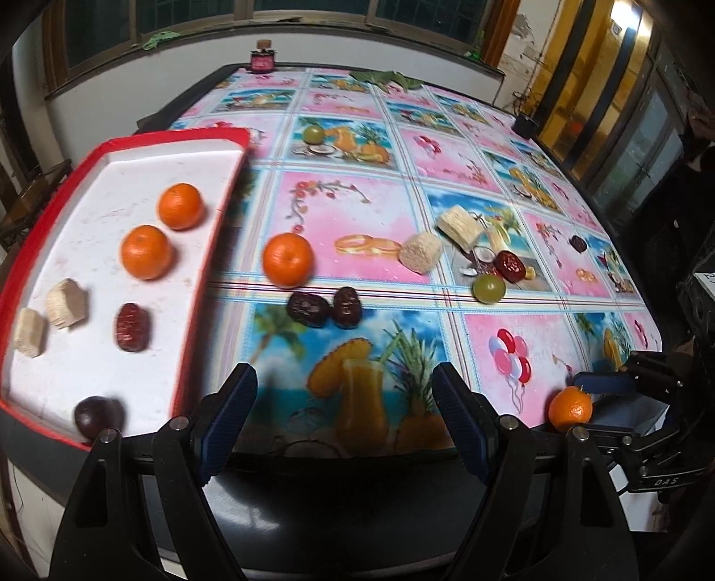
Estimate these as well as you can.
Question: how long is the thing, the dark date at <346, 301>
Answer: ~3 cm

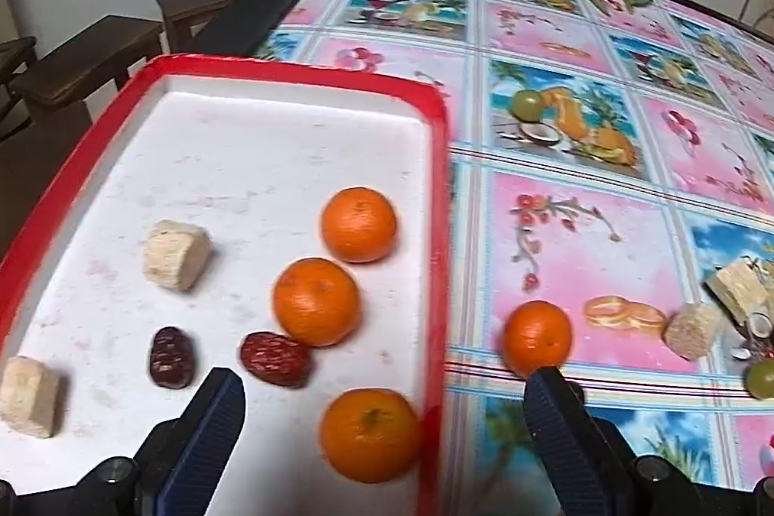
Question: how long is the thing, the dark red date at <281, 361>
Answer: ~3 cm

